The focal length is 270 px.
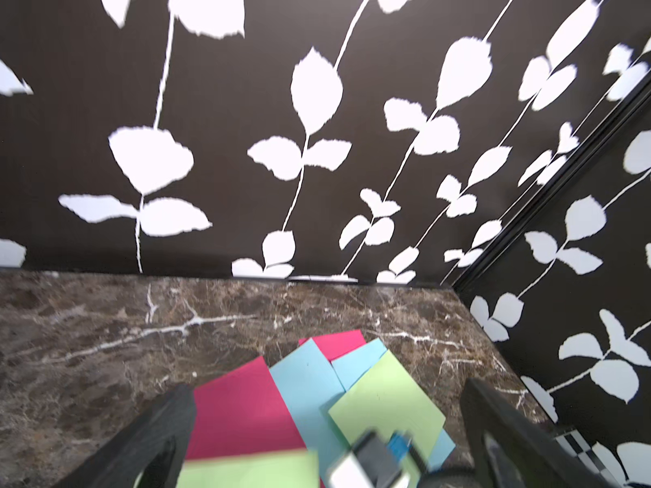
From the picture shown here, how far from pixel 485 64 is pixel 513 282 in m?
0.603

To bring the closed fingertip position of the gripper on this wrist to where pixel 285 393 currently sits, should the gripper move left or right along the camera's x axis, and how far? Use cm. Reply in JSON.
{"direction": "left", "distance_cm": 6.2}

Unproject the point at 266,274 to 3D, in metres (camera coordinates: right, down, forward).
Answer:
(-0.134, 0.064, 0.621)

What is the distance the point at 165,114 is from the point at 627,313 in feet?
3.199

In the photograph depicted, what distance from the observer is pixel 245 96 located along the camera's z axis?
1.270 ft

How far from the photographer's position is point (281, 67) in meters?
0.376

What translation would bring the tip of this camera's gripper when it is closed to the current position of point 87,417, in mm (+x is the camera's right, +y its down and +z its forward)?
(-275, 139, 222)

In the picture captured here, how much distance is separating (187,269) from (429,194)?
0.538 metres

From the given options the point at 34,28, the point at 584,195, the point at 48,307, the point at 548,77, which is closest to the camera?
the point at 34,28

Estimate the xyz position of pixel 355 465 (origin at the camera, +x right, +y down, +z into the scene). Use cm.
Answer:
(2.0, 13.5, 18.2)

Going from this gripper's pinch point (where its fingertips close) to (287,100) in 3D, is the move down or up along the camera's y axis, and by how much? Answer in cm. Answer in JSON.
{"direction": "up", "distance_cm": 25.0}

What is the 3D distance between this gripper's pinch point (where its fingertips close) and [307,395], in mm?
393

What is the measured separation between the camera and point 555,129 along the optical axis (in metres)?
0.620

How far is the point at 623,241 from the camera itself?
0.628 metres

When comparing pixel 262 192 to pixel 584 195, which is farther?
pixel 584 195

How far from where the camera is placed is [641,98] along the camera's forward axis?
609 mm

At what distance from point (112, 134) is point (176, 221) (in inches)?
5.94

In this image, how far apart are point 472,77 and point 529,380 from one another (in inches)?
29.69

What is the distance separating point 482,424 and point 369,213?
0.531 m

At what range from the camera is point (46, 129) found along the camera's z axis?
1.113 feet

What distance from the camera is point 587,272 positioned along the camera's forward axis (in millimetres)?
676

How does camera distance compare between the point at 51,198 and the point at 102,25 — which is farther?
the point at 51,198

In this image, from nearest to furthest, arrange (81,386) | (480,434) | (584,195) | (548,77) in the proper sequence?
(480,434), (81,386), (548,77), (584,195)

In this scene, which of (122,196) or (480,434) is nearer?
(480,434)

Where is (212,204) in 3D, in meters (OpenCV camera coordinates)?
(-0.196, -0.065, 0.473)

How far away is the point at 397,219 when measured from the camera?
0.645 m

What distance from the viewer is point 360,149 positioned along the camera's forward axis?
1.607 ft
